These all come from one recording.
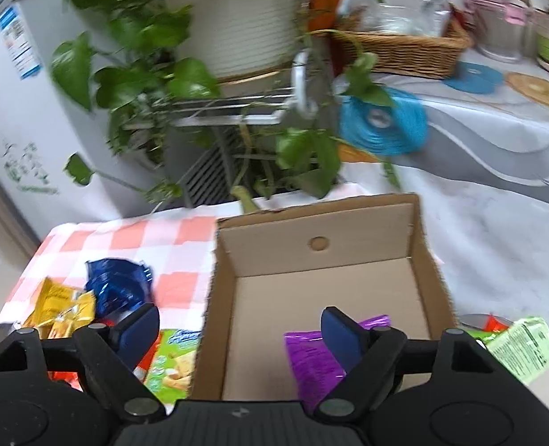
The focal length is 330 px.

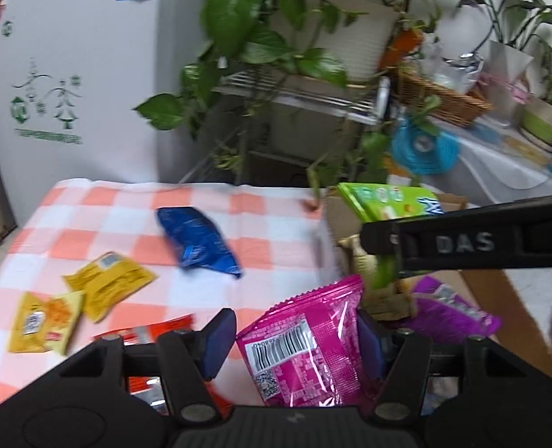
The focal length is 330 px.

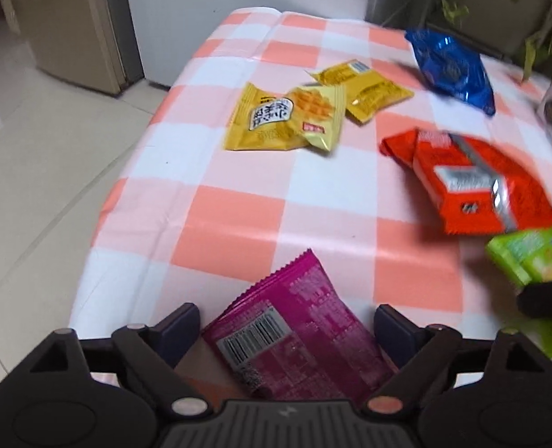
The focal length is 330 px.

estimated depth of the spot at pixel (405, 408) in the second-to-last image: 6 centimeters
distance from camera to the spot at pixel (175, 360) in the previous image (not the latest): 8 centimeters
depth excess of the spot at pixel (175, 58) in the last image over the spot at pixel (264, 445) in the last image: 59 centimeters
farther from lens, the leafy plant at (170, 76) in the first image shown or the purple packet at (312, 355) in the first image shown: the leafy plant
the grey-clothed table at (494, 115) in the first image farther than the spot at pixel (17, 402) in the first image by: 26 centimeters
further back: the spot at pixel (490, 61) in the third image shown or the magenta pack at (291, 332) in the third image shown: the spot at pixel (490, 61) in the third image shown
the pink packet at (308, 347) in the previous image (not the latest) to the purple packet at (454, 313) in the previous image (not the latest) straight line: 21 centimeters
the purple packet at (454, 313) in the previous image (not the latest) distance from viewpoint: 28 centimeters
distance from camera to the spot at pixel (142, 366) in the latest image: 7 centimeters
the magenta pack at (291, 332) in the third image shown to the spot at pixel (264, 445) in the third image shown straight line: 10 centimeters
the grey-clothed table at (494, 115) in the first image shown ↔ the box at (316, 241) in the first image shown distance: 25 centimeters
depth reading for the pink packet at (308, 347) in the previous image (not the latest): 13 centimeters
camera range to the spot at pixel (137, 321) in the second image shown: 28 centimeters
